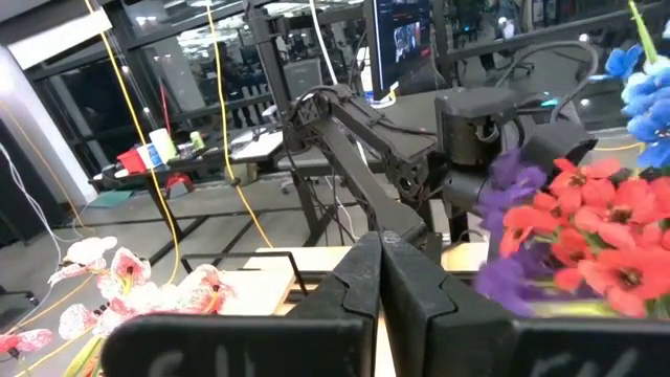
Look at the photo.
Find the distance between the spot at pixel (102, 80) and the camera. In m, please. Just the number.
3.6
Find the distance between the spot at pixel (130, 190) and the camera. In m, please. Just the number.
4.5
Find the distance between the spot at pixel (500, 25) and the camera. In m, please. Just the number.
3.3
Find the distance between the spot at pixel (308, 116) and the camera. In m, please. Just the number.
0.5
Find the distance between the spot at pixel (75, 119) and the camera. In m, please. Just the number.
3.8
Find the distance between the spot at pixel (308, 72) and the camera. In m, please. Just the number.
2.9
